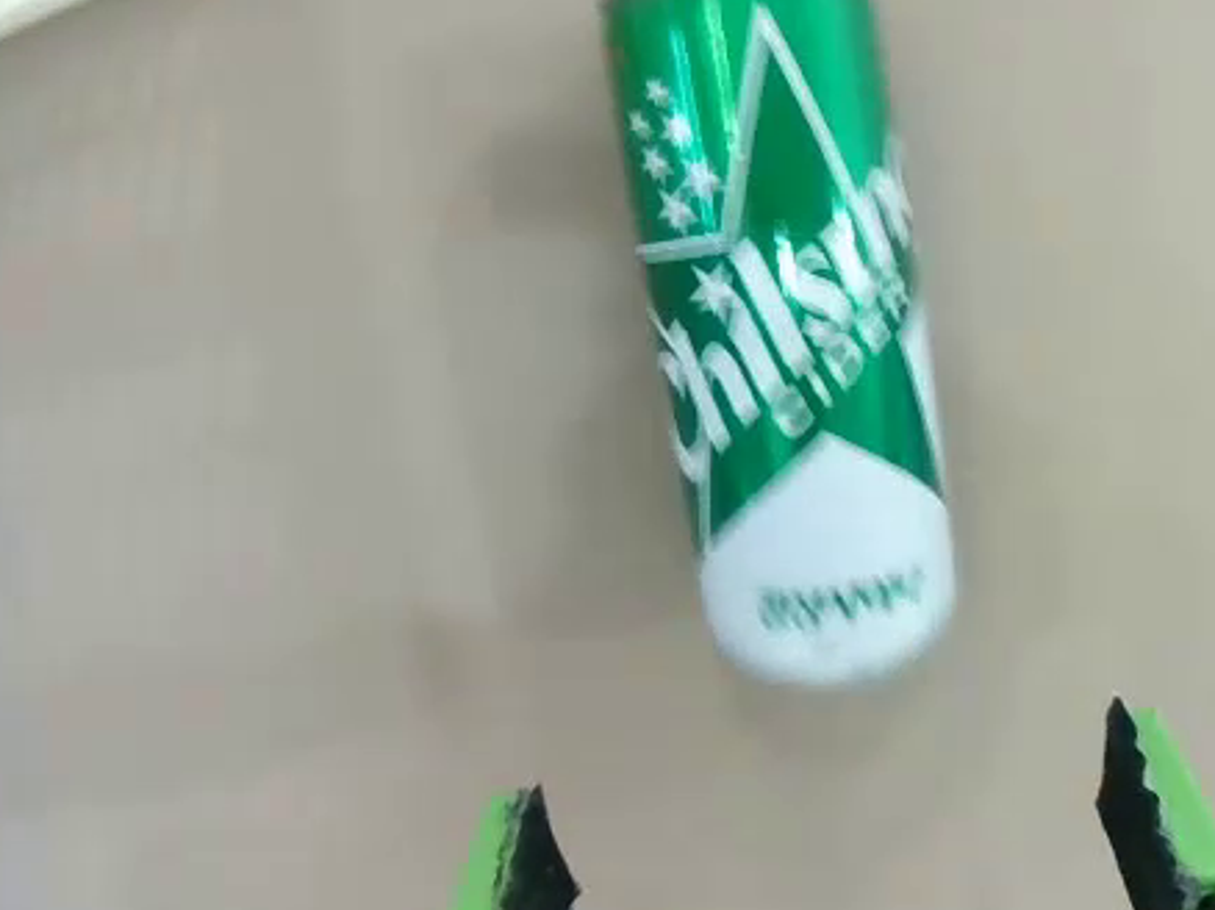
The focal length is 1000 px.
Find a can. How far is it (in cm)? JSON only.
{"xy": [742, 43], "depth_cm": 15.2}
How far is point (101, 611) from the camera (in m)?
0.212
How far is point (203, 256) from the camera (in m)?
0.194
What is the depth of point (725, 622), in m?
0.190
